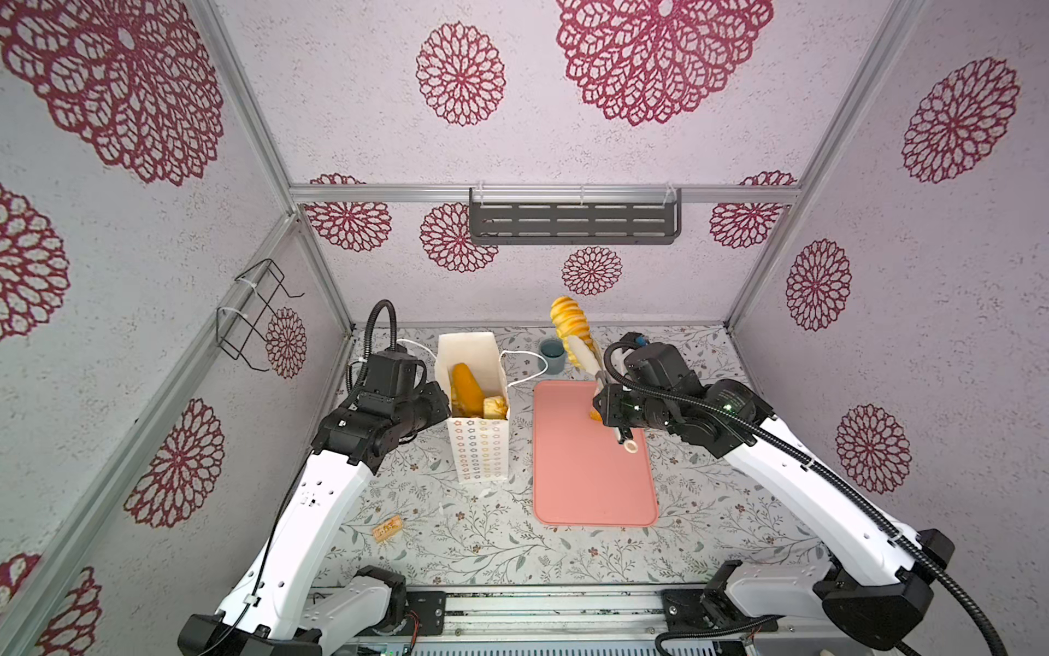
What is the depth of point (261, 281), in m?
0.823
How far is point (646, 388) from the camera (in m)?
0.524
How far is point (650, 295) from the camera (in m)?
1.224
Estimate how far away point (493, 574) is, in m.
0.804
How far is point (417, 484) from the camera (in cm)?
92.1
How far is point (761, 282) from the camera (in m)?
1.131
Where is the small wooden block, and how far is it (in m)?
(391, 525), 0.847 m
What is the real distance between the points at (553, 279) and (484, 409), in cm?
52.0
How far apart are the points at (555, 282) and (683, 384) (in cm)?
73.0
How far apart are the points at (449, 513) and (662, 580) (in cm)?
45.1
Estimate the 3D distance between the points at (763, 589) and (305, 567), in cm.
59.7
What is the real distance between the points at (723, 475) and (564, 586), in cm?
44.4
